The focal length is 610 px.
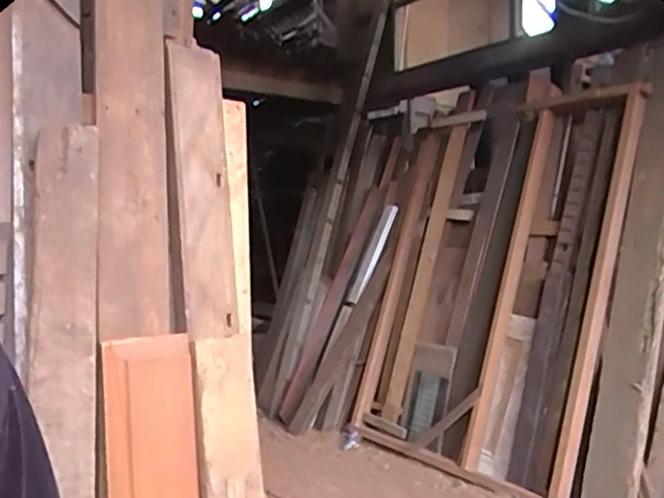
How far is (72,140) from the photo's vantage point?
49.45 inches

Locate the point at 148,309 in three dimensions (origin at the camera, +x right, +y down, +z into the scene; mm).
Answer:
(-395, 131, 1317)

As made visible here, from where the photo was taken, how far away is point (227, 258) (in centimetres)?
147.2

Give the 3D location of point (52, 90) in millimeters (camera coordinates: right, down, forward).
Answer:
(-591, -335, 1293)

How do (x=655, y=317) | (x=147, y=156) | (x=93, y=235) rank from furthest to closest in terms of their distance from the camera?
(x=655, y=317), (x=147, y=156), (x=93, y=235)

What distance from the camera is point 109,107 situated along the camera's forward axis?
133.2 cm

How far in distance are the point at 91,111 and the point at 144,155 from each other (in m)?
0.159

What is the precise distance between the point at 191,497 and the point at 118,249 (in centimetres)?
54.6

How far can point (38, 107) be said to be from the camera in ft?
4.151

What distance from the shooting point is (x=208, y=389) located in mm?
1323

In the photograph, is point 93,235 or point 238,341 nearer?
point 93,235

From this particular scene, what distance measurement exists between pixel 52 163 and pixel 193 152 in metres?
0.314

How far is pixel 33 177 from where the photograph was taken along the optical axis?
124.8 cm

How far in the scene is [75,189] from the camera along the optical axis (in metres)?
1.241

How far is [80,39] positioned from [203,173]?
1.335ft

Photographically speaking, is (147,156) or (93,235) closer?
(93,235)

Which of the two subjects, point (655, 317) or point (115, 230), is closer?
point (115, 230)

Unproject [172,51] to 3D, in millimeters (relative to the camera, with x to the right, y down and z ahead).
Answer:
(-383, -475, 1472)

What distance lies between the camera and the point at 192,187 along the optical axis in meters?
1.409

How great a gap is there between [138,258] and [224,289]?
0.215m

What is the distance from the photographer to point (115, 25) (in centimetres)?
134.8

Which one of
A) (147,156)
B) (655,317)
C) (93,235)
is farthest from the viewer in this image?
(655,317)

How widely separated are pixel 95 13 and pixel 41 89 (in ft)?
0.724
